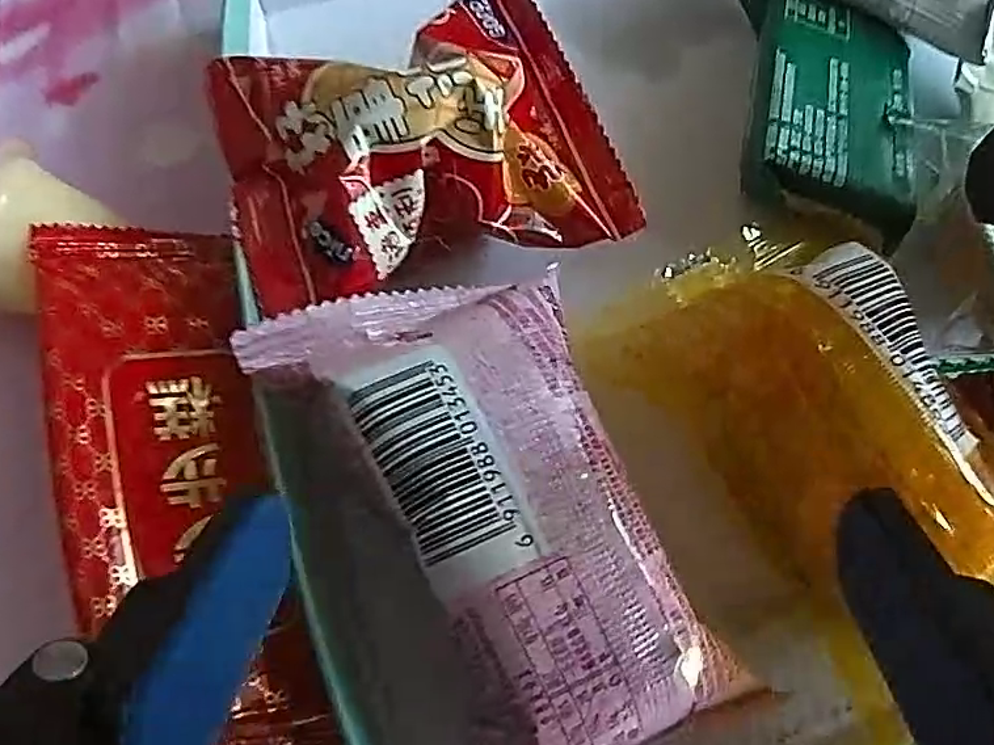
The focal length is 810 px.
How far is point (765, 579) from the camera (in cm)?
15.2
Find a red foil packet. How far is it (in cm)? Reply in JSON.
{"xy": [353, 165], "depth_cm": 14.8}
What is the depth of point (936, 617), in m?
0.08
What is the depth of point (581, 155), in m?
0.17
